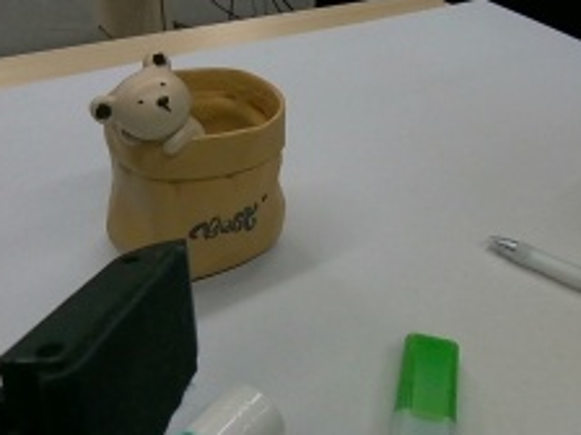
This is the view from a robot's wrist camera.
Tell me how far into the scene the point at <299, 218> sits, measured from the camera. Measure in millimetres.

Close to 318 millimetres.

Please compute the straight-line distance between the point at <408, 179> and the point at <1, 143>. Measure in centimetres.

They're about 24.7 centimetres apart.

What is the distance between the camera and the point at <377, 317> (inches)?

Depth: 10.3 inches.

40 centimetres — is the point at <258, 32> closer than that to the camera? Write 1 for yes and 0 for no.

0

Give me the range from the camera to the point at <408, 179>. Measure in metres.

Estimated at 0.354 metres.

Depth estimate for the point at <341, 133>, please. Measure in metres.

Somewhere near 0.396 metres.

